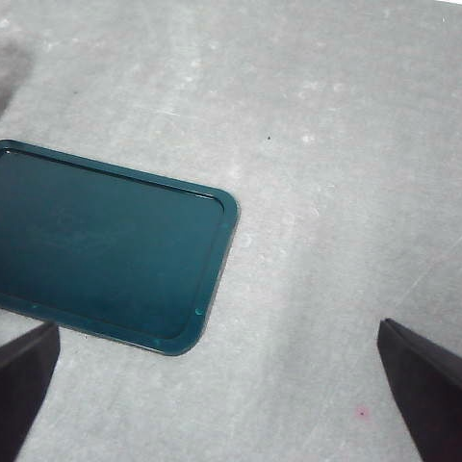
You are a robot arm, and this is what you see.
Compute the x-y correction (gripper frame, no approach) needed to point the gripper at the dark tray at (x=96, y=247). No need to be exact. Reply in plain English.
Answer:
Move the gripper 4 inches to the left and 3 inches down.
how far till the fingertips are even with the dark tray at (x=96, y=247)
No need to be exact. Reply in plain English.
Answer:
Approx. 10 inches.
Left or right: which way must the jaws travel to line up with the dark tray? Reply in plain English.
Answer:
That's left.
